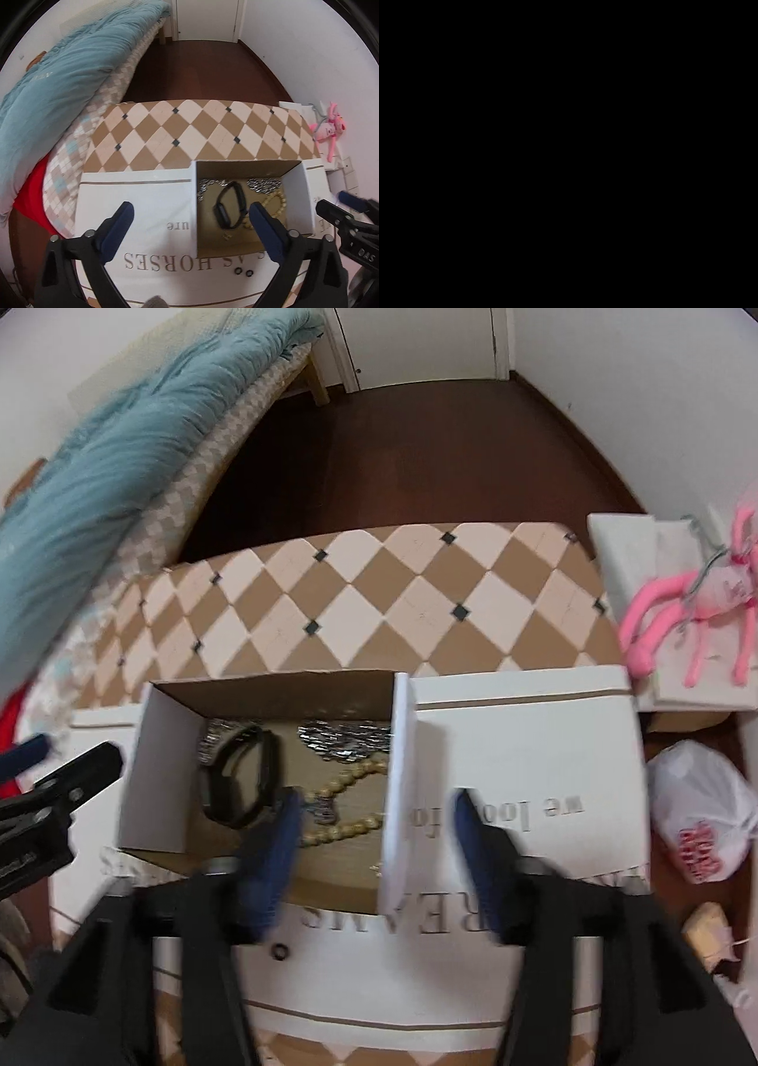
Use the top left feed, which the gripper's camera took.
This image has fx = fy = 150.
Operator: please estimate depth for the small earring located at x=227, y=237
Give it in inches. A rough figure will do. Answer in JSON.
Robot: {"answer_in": 8}
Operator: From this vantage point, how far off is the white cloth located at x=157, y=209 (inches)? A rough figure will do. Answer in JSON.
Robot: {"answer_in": 9}
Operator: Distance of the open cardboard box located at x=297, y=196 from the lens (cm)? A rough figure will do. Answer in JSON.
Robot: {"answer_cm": 19}
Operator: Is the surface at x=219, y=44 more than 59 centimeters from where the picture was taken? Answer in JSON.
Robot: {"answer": true}
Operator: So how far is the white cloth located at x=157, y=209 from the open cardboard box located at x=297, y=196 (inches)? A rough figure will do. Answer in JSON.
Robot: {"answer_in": 9}
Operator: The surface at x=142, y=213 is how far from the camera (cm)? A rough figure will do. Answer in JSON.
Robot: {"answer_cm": 22}
